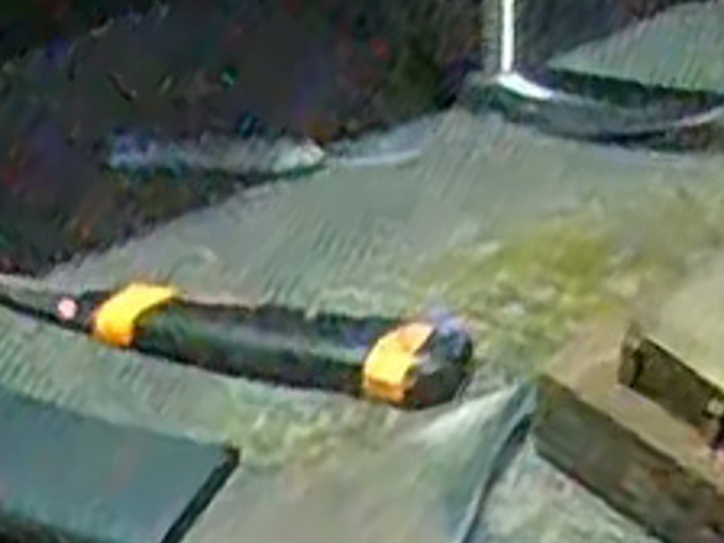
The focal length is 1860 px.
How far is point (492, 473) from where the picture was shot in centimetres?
60.6

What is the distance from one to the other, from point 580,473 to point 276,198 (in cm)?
23.0

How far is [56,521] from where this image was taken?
59.1 cm

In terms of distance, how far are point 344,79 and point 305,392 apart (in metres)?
0.214

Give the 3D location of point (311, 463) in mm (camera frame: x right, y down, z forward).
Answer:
(-17, 63, 613)

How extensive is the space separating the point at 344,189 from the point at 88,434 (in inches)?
7.85

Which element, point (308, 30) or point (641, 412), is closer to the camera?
point (641, 412)

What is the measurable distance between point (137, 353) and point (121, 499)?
77 mm

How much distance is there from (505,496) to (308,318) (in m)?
0.110

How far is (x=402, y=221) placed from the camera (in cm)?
75.0

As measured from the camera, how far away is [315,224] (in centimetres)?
76.4

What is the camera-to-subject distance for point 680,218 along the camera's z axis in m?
0.711

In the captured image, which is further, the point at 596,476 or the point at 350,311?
the point at 350,311

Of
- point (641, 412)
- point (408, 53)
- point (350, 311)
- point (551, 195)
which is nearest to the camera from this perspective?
point (641, 412)

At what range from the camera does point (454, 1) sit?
815mm

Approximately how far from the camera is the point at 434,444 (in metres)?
0.618

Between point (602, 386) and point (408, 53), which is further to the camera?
point (408, 53)

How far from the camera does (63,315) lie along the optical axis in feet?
2.245

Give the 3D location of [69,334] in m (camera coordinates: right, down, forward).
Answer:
(-0.105, 0.023, 0.667)

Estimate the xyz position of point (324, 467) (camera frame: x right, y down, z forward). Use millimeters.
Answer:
(-12, 64, 612)

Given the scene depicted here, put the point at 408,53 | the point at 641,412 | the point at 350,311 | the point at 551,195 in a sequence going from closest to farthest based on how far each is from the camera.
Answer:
1. the point at 641,412
2. the point at 350,311
3. the point at 551,195
4. the point at 408,53

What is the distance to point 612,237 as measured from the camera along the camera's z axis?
2.361ft

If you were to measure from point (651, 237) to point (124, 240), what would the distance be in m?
0.211
